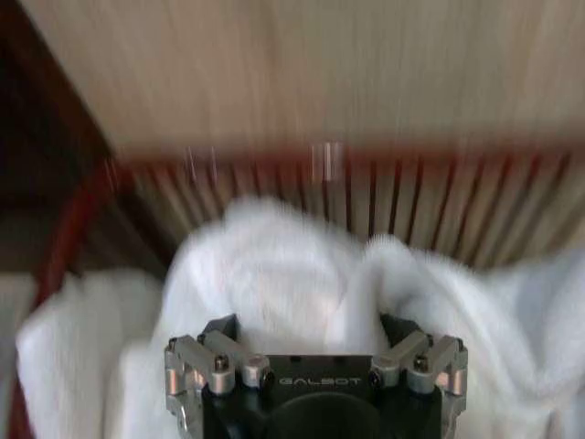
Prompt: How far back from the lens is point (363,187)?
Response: 22.3 cm

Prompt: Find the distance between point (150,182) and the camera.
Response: 25.1 cm

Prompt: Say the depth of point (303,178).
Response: 22.7 cm

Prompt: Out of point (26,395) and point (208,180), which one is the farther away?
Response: Point (208,180)

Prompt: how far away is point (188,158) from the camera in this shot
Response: 23.4 cm

